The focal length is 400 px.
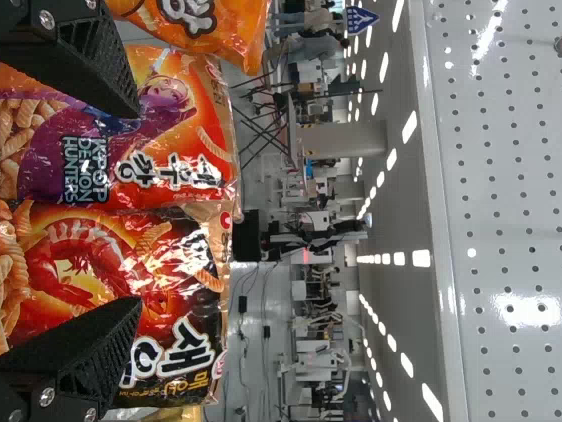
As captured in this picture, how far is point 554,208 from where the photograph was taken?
332 mm

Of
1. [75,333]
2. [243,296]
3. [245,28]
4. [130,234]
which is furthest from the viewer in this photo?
[243,296]

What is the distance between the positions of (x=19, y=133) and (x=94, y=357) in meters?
0.24

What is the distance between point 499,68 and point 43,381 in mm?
408

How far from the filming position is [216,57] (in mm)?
405

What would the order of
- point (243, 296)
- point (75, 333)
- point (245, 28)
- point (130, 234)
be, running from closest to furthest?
point (75, 333)
point (130, 234)
point (245, 28)
point (243, 296)

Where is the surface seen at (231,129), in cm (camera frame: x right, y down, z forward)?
(-5.0, -8.2, 39.7)

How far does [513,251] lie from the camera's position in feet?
1.08

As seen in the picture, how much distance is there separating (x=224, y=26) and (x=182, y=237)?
21.5cm

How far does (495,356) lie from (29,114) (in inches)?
16.05

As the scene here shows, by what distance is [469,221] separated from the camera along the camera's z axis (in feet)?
1.11

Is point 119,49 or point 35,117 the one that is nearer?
point 119,49

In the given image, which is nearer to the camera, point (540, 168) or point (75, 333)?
point (75, 333)

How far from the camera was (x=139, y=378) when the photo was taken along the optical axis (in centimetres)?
28.6

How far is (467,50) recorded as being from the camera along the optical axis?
363mm

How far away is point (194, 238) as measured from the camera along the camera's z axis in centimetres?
30.6

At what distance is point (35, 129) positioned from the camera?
11.43 inches

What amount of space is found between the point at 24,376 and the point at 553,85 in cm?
43.0

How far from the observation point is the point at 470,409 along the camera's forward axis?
0.31 m

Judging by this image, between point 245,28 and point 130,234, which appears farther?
point 245,28

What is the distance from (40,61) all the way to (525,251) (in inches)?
14.17

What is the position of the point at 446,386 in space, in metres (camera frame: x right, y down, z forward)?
(0.134, 0.143, 0.315)

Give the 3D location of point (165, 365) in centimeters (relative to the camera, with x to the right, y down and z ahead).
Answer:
(-8.6, 11.5, 29.5)
